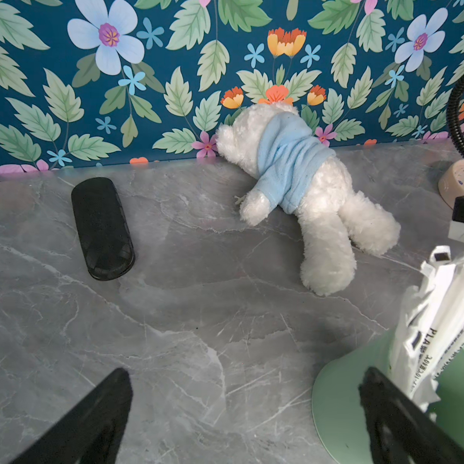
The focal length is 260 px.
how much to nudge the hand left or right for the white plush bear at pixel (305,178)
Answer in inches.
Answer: Right: 3.0 in
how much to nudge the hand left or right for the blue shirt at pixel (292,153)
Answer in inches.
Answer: Right: 2.3 in
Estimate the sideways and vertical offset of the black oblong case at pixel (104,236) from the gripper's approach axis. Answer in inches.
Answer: Left: 7.6 in; down: 2.8 in
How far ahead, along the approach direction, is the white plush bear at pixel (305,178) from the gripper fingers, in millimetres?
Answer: About 286 mm
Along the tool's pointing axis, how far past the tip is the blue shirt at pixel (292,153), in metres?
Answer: About 0.312 m
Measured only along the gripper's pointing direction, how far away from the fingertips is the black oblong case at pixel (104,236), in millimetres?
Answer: About 244 mm
